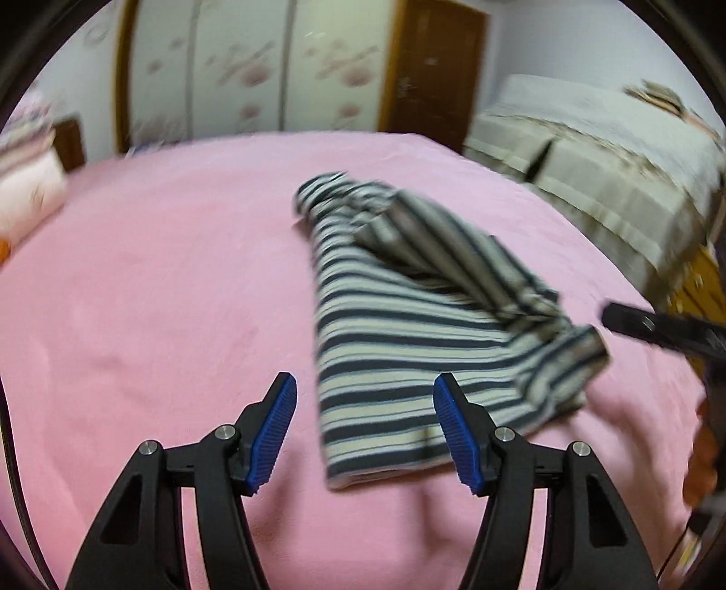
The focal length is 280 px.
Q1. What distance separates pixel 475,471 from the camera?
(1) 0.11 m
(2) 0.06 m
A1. (2)

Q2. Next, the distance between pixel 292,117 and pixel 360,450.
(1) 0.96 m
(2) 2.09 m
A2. (2)

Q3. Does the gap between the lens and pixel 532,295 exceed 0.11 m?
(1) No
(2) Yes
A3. (2)

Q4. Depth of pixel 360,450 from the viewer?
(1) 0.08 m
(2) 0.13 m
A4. (2)

